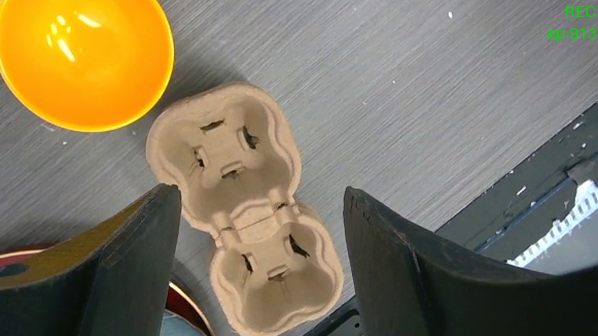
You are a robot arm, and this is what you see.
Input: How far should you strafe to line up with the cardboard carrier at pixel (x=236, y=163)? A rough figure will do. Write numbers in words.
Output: Left by twenty-four millimetres
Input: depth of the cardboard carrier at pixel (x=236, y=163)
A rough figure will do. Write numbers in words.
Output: Three hundred forty-four millimetres
